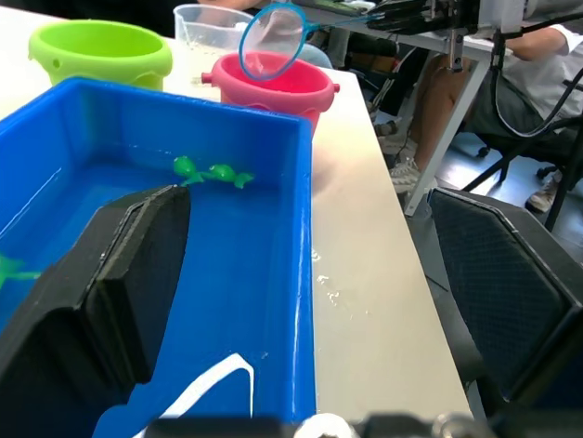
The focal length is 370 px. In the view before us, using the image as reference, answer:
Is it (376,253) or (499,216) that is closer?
(499,216)

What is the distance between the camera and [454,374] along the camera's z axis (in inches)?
9.14

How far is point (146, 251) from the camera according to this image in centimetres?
6.6

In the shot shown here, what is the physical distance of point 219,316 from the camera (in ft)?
0.737

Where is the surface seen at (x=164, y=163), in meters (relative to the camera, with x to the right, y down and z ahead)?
(-0.112, -0.050, 0.325)

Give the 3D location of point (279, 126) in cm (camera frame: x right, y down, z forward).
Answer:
(-1.0, -7.9, 31.1)

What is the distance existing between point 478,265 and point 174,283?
0.220 feet

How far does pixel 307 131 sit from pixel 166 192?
0.753ft

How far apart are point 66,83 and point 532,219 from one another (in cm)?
32.4

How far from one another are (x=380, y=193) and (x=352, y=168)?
5.2 cm

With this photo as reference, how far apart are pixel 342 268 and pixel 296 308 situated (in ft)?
0.431

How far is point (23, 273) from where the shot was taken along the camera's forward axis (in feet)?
0.722

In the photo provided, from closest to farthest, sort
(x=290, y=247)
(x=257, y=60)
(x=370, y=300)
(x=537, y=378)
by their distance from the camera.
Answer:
(x=537, y=378) → (x=290, y=247) → (x=370, y=300) → (x=257, y=60)

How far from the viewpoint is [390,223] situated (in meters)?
0.351

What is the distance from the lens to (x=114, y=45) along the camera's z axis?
399 mm

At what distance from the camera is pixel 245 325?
0.224m

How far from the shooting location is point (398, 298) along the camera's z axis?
277 millimetres

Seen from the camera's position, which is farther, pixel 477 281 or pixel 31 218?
pixel 31 218

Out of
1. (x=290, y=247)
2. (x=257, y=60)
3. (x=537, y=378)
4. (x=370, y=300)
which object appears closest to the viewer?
(x=537, y=378)

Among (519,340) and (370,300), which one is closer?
(519,340)

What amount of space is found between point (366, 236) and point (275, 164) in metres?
0.104

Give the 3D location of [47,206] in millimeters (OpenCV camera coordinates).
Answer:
(-175, -9, 261)

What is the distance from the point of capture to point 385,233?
0.338 metres
